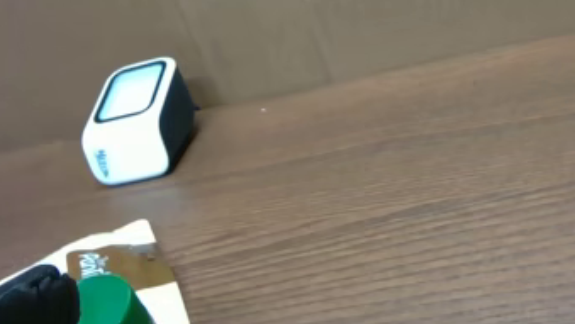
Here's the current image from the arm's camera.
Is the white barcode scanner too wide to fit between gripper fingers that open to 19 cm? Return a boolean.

false

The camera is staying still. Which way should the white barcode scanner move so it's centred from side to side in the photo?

right

